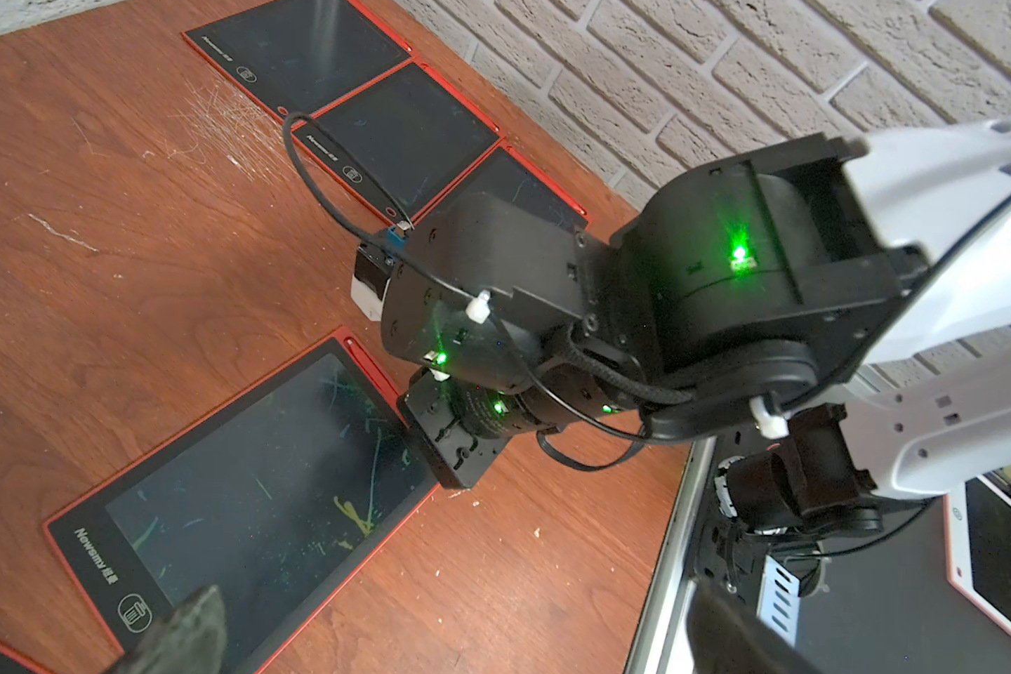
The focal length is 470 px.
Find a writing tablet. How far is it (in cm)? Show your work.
Location: (272, 496)
Edge pixels: (194, 423), (318, 609)
Size in the image = sqrt((318 - 194)^2 + (609 - 423)^2) = 224 px
True size ≈ 14.1 cm
Depth = focal length * true size / size in the image = 470 * 14.1 / 224 = 29.6 cm
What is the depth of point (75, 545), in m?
0.27
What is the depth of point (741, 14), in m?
0.46
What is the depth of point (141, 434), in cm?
30.8
